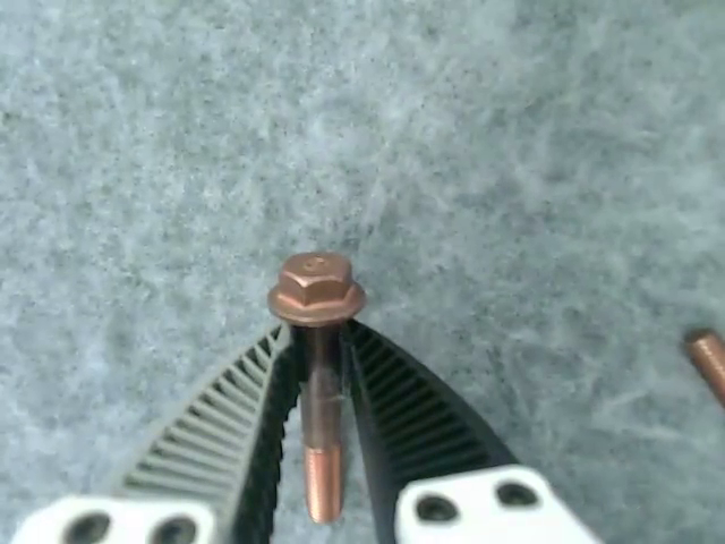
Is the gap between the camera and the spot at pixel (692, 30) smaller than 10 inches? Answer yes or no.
yes
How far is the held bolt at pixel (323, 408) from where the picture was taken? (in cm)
Roughly 12.0 centimetres from the viewpoint.
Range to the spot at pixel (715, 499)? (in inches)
It's roughly 5.8 inches from the lens.
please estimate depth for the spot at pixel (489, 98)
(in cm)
Roughly 15.0 centimetres from the viewpoint.
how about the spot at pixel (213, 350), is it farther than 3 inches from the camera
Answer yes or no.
yes
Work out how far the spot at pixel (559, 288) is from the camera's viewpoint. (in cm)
Approximately 15.0 centimetres.
